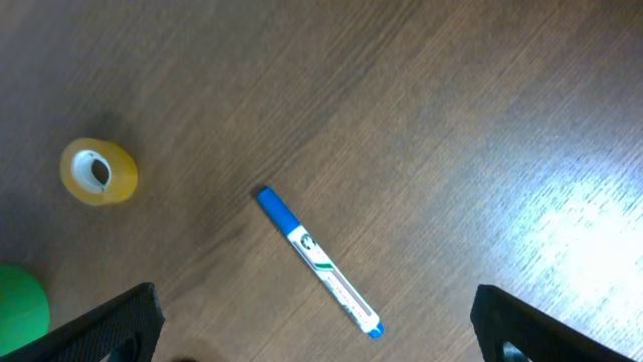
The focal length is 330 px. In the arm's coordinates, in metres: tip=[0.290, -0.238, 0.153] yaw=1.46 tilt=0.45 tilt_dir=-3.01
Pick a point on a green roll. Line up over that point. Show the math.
Green roll: pixel (23, 298)
Going straight down, the gripper lands at: (343, 226)
Offset right in the picture ≈ -0.268 m
Offset up in the picture ≈ -0.063 m
Picture right, in the arm's axes = (cos(yaw), sin(yaw)) = (cos(1.46), sin(1.46)) = (0.111, 0.994)
Picture up, in the arm's axes = (-sin(yaw), cos(yaw)) = (-0.994, 0.111)
Move = offset right * picture right + offset up * picture up = -0.268 * (0.111, 0.994) + (-0.063) * (-0.994, 0.111) = (0.033, -0.273) m
New position = tip + move = (0.290, -0.238) + (0.033, -0.273) = (0.323, -0.511) m
Distance to move = sqrt(0.033^2 + (-0.273)^2) = 0.275 m
Lined up before moving (within 0.02 m)? 0.275 >= 0.02, so no
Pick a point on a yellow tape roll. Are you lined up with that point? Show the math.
Yellow tape roll: pixel (98, 174)
Going straight down, the gripper lands at: (343, 226)
Offset right in the picture ≈ -0.212 m
Offset up in the picture ≈ 0.041 m
Picture right, in the arm's axes = (cos(yaw), sin(yaw)) = (cos(1.46), sin(1.46)) = (0.111, 0.994)
Picture up, in the arm's axes = (-sin(yaw), cos(yaw)) = (-0.994, 0.111)
Move = offset right * picture right + offset up * picture up = -0.212 * (0.111, 0.994) + 0.041 * (-0.994, 0.111) = (-0.064, -0.206) m
New position = tip + move = (0.290, -0.238) + (-0.064, -0.206) = (0.226, -0.444) m
Distance to move = sqrt((-0.064)^2 + (-0.206)^2) = 0.216 m
Lined up (within 0.02 m)? 0.216 >= 0.02, so no
